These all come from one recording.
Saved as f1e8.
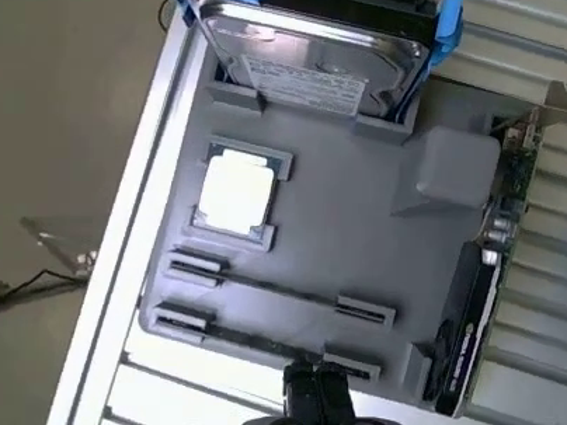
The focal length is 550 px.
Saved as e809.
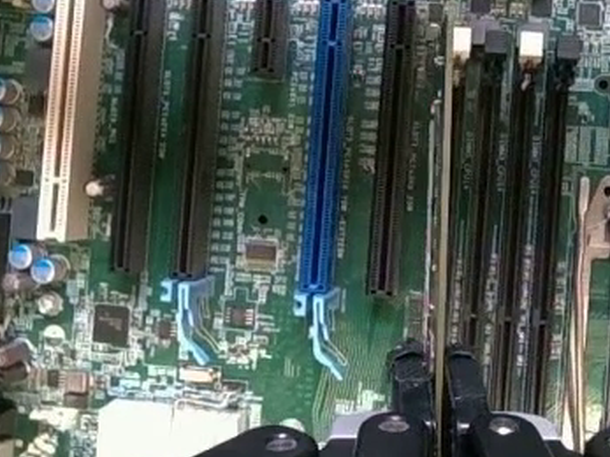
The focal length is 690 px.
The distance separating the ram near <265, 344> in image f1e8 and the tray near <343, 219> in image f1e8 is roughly 94 millimetres.
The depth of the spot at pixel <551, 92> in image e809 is 201 millimetres.
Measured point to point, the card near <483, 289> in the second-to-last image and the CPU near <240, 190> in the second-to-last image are 155 millimetres apart.
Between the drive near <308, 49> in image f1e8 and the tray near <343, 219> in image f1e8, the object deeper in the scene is the tray.
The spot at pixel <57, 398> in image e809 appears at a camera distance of 239 millimetres.
